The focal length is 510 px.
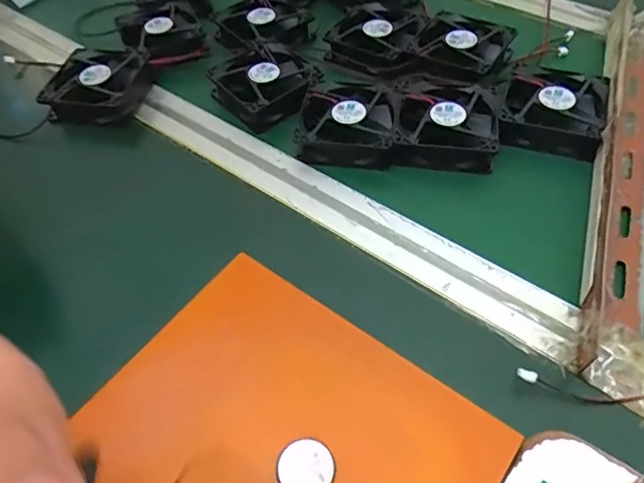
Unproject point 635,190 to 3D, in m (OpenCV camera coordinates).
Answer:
(0.231, -0.038, 0.372)

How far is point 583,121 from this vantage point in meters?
0.407

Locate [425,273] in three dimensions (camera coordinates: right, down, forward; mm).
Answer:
(71, 22, 346)

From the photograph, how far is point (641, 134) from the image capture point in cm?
41.0

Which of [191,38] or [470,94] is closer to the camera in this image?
[470,94]

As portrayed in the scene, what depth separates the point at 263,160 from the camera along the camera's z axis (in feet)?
1.368

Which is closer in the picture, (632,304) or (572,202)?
(632,304)

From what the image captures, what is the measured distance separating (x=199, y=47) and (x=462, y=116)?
282 millimetres

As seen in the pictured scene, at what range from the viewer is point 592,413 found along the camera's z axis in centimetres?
28.9

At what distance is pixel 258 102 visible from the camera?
16.95 inches

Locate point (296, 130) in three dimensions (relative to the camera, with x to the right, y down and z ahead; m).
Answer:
(-0.020, -0.090, 0.407)

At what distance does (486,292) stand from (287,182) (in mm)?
174

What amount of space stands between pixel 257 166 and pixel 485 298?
207mm

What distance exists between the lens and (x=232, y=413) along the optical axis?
27.6cm

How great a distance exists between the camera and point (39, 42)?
1.809 ft

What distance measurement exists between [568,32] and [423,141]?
22.6 centimetres

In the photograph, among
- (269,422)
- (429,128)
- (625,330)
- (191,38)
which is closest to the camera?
(269,422)

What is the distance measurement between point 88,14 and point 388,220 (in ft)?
1.437

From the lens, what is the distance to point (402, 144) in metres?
0.393

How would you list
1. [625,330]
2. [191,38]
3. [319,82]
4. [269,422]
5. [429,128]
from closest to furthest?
[269,422], [625,330], [429,128], [319,82], [191,38]

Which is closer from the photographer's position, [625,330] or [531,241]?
[625,330]

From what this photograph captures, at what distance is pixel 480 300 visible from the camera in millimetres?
333
